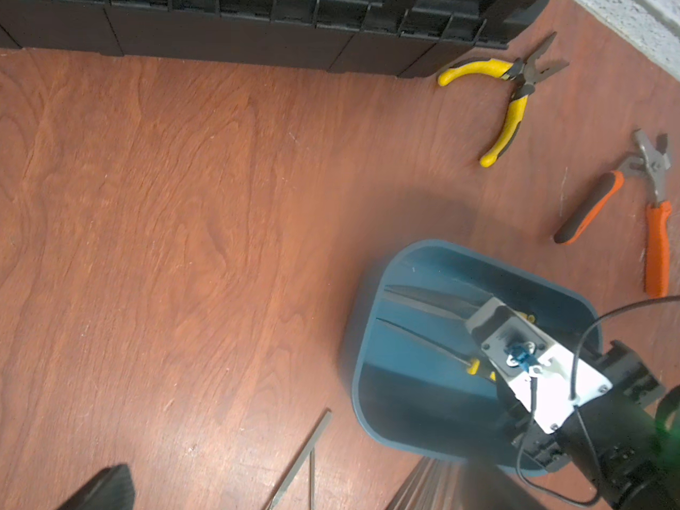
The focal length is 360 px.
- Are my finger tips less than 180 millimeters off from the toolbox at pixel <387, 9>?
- No.
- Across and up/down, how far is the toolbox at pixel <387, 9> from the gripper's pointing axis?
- Right by 55 millimeters, then up by 125 millimeters.
